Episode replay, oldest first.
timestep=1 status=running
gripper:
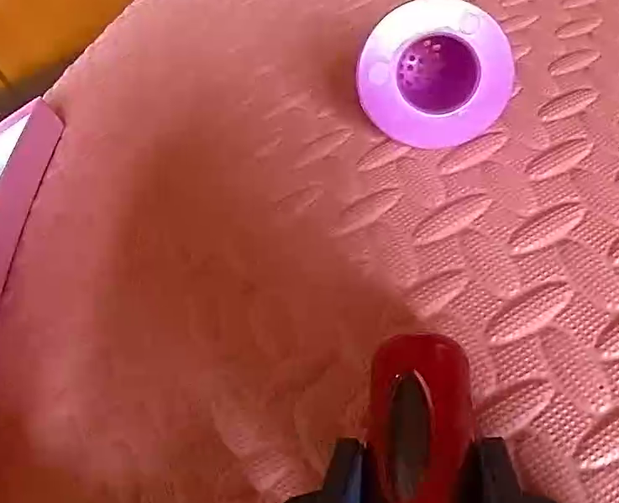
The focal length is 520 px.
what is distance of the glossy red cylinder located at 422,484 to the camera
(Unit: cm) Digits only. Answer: 9.6
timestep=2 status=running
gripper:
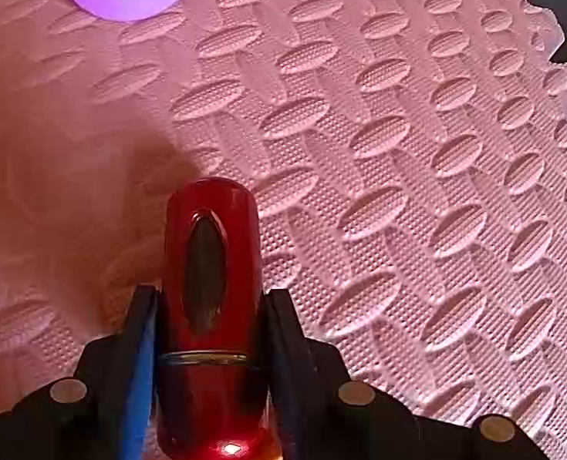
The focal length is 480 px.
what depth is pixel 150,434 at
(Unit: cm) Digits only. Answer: 11.3
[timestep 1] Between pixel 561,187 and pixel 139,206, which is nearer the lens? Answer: pixel 561,187
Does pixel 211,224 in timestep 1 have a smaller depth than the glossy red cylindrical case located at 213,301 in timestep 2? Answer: no
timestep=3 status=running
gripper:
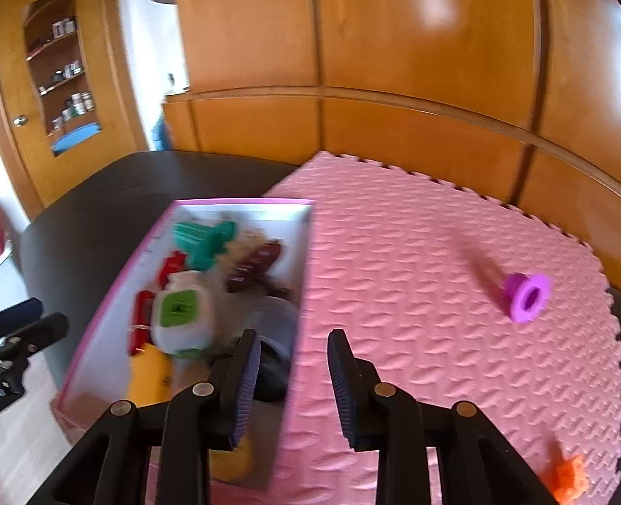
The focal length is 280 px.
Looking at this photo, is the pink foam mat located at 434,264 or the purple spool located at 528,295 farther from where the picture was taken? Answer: pink foam mat
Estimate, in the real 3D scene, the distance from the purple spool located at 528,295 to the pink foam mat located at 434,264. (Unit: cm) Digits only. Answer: 11.7
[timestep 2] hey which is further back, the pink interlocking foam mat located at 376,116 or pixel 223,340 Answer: pink interlocking foam mat located at 376,116
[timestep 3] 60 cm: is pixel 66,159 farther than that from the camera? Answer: yes
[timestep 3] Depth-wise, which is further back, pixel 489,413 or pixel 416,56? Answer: pixel 416,56
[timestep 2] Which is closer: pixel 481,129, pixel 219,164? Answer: pixel 219,164
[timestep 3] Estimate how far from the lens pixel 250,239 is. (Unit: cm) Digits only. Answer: 23.1
